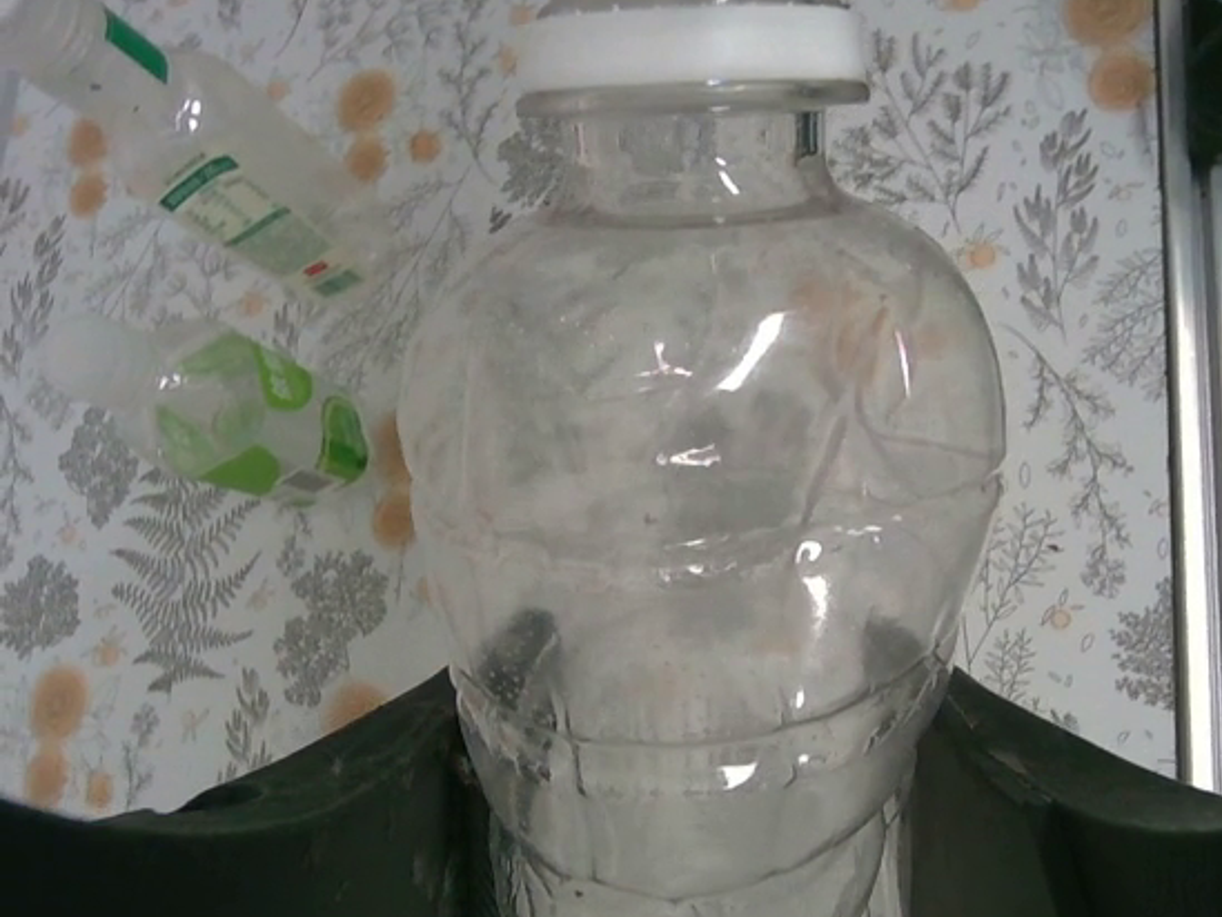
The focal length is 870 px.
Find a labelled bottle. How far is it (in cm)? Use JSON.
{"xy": [219, 410], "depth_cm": 35.8}
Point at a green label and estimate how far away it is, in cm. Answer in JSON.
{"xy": [121, 34], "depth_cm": 32.9}
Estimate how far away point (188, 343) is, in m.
0.35
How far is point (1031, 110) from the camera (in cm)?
41.4
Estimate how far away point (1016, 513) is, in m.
0.38
